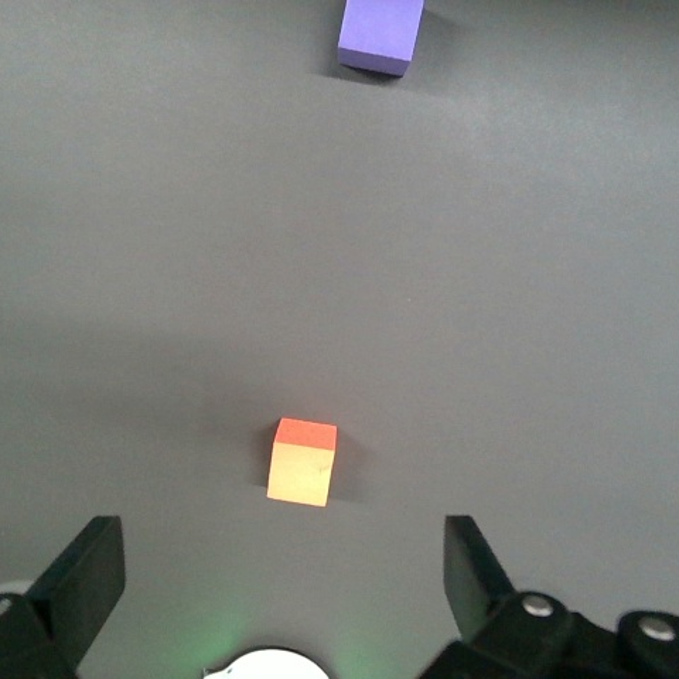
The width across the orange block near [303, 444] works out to 6 cm.
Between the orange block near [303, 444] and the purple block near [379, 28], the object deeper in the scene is the orange block.
